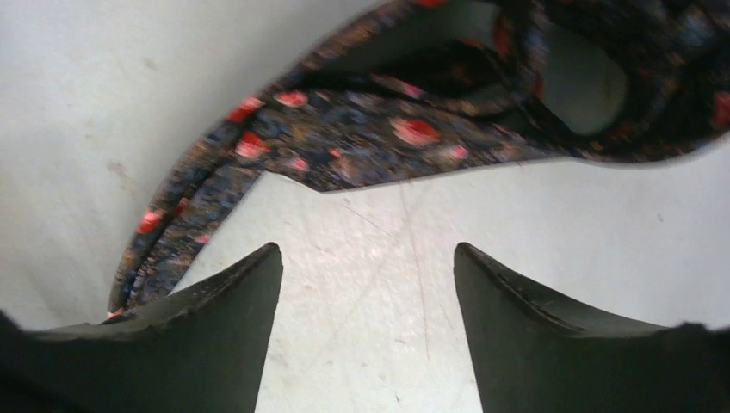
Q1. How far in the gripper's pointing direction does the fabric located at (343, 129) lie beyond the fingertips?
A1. 56 millimetres

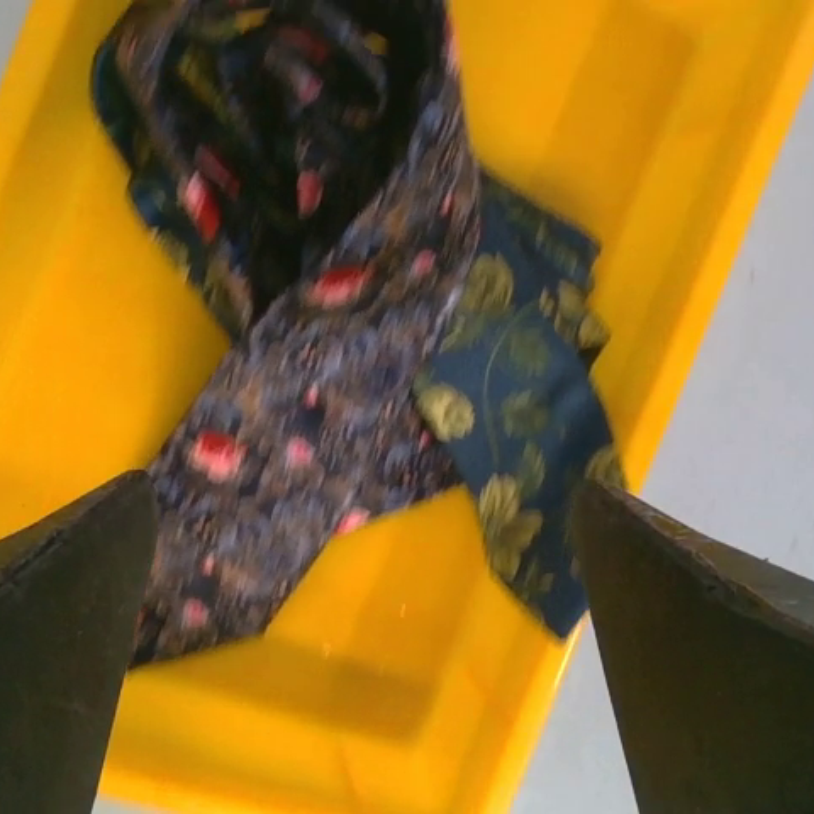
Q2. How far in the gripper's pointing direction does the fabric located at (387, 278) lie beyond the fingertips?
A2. 113 millimetres

